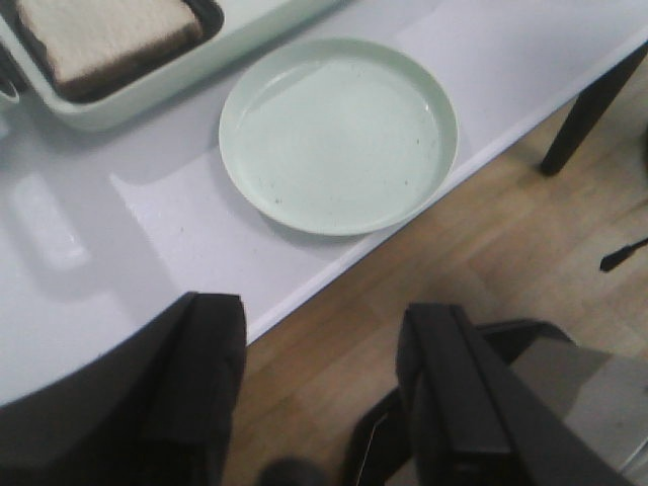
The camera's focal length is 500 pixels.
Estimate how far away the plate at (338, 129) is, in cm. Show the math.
Actual size ≈ 18.4 cm
Opposite edges: (220, 137), (457, 137)
Size in the image = 457 - 220 = 237 px
Depth = focal length × actual size / size in the image = 500 × 18.4 / 237 = 38.8 cm
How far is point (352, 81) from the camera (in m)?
0.424
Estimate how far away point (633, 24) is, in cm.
45.1
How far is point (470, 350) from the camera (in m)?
0.095
